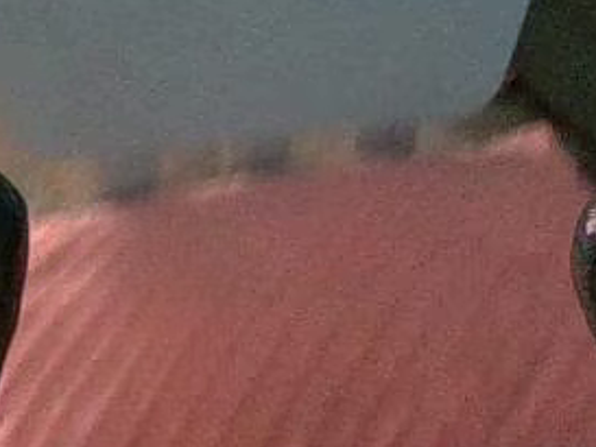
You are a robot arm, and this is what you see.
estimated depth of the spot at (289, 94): 575 mm
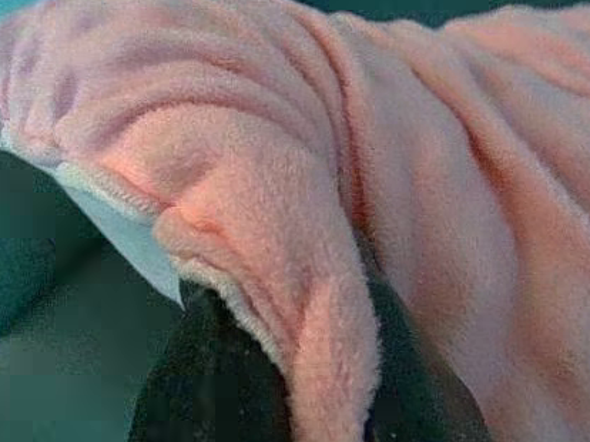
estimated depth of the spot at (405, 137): 111 mm
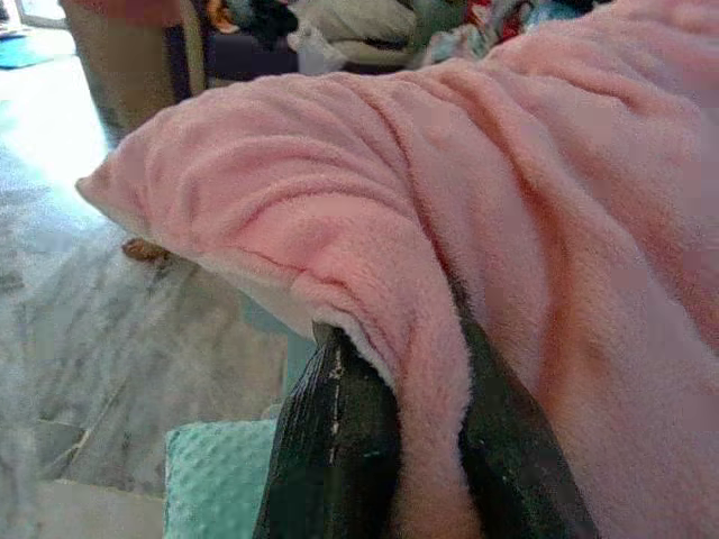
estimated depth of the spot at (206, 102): 130 mm
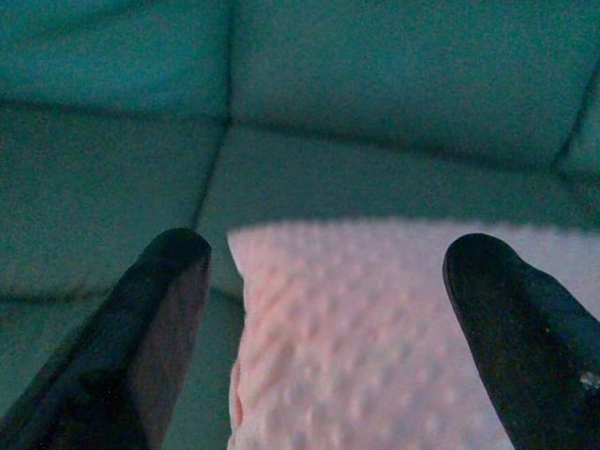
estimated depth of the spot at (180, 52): 500 mm
